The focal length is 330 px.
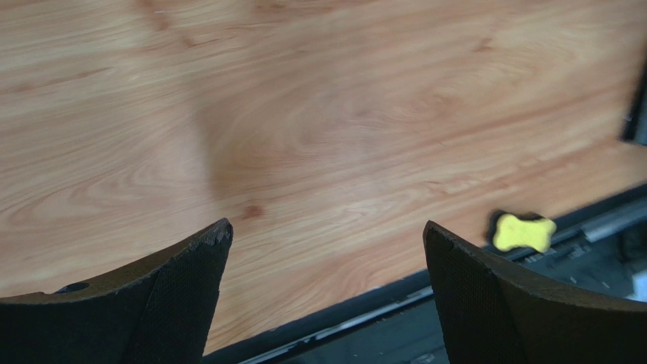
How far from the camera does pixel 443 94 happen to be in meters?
0.309

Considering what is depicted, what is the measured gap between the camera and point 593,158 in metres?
0.374

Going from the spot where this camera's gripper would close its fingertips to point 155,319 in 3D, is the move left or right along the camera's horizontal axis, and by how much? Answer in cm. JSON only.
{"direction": "left", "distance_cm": 4.5}

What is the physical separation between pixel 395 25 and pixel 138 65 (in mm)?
209

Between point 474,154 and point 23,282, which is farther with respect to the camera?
point 474,154

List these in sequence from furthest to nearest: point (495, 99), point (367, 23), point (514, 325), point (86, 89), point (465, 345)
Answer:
point (495, 99) > point (367, 23) > point (86, 89) > point (465, 345) > point (514, 325)

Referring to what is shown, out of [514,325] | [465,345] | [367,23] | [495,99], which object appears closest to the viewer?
[514,325]

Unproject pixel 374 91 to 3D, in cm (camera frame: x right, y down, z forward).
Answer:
(4.1, -8.3, 29.1)

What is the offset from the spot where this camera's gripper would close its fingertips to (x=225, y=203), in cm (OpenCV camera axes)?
(-8.6, -0.4, 12.8)

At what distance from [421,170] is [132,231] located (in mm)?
260

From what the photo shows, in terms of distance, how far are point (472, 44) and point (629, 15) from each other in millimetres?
194

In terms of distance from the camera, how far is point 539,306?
68 millimetres

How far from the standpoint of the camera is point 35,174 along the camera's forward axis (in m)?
0.238

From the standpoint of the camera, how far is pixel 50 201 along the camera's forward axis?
0.799 ft

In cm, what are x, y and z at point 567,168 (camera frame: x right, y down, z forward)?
(27.1, -1.9, 36.7)

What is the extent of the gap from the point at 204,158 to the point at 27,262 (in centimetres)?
15.4

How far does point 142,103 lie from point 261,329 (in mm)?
223

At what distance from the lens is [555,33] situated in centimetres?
32.7

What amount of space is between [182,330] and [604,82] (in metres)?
0.459

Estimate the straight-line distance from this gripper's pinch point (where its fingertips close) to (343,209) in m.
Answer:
0.158

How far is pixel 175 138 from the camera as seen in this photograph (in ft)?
0.843

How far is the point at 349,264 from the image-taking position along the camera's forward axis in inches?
12.60

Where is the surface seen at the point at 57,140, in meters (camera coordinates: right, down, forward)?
(-0.197, -0.032, 0.237)

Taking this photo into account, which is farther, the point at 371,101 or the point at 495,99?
the point at 495,99

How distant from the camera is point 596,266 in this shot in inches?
15.93

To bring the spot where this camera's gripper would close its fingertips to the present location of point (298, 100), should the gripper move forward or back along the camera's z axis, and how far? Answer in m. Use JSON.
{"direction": "forward", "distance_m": 0.126}

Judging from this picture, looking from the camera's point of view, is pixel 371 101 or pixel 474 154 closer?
pixel 371 101
